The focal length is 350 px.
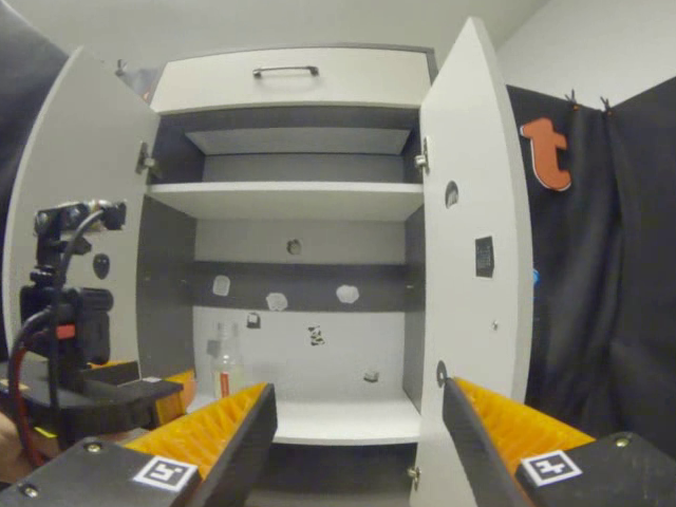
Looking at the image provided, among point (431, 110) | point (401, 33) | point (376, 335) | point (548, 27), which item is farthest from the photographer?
point (401, 33)

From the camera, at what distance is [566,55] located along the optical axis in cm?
125.2

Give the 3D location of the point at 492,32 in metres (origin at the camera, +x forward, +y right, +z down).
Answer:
(1.791, 1.114, -1.840)

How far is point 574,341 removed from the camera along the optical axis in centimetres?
83.9

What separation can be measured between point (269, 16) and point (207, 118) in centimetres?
188.9

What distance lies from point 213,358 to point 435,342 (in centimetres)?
54.1

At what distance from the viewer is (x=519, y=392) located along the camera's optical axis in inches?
8.59

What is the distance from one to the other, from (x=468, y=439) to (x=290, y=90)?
0.59 m

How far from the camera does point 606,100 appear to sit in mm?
955

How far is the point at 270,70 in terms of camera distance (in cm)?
51.9

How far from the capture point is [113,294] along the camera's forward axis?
0.40 meters

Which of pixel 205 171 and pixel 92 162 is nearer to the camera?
pixel 92 162

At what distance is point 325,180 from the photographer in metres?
0.80

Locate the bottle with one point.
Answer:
[225,363]

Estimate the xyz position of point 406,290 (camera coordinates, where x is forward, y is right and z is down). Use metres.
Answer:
(0.726, 0.149, 0.094)

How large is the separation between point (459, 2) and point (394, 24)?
50.5 centimetres

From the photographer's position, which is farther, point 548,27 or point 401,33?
point 401,33

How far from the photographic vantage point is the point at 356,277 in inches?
29.71
